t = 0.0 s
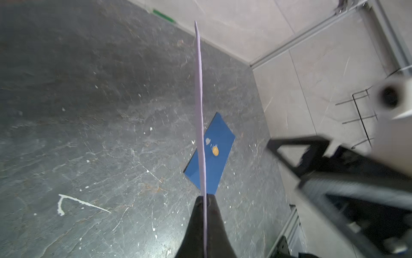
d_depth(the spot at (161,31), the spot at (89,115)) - 15.8 cm
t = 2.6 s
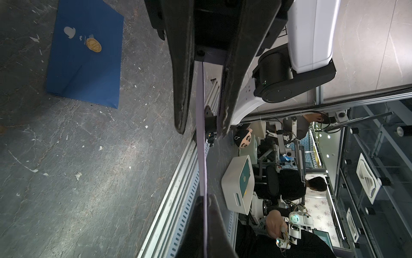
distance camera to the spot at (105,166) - 27.4 cm
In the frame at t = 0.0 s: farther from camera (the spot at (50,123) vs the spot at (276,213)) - The spot at (276,213)
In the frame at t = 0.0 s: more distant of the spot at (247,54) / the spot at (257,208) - The spot at (247,54)
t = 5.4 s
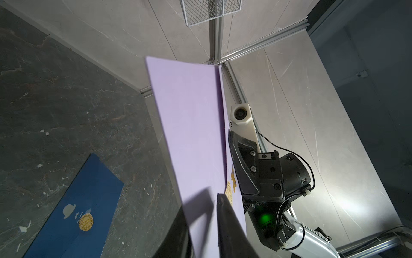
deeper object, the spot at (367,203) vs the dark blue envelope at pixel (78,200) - The spot at (367,203)
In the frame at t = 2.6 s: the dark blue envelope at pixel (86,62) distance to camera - 27.1 cm
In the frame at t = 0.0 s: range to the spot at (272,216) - 54.2 cm
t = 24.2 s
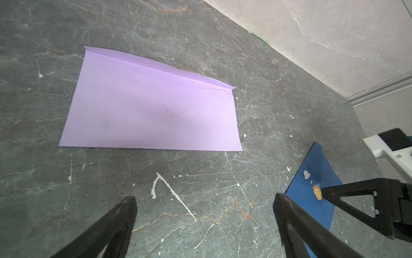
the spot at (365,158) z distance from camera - 47.5 cm
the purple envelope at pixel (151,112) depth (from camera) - 18.8 cm
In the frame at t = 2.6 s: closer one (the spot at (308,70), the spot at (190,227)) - The spot at (190,227)
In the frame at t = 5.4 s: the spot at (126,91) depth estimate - 57.3 cm
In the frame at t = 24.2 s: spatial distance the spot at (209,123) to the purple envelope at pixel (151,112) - 8.5 cm
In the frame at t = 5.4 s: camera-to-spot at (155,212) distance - 45.9 cm
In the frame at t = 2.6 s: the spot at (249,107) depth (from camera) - 39.5 cm
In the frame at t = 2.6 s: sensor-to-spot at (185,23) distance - 7.4 cm
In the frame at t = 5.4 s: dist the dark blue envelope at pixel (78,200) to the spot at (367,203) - 106.9 cm
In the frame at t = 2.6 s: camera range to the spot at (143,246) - 31.6 cm
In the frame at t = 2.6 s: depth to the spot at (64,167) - 22.5 cm
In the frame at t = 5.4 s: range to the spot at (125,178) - 38.1 cm
